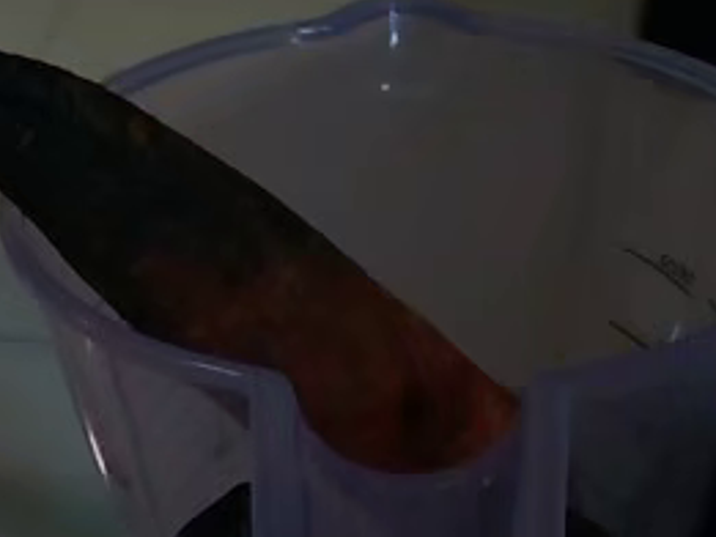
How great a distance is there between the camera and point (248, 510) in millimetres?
87

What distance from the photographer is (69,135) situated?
0.104 meters

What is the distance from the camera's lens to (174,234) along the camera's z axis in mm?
108

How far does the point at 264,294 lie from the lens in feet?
0.362

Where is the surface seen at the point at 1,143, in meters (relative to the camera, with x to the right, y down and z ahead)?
(-0.033, -0.012, 0.103)

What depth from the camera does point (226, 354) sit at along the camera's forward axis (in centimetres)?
10.7

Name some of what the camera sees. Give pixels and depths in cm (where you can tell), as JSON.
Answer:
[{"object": "clear plastic jug", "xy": [522, 278]}, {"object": "carrot", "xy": [193, 267], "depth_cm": 10.9}]

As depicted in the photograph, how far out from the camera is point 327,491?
0.089 meters

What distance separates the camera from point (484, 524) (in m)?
0.087

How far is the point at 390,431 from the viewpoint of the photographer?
0.108 m

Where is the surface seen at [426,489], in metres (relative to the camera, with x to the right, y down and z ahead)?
(0.006, 0.018, 0.088)

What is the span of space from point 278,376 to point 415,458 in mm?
16
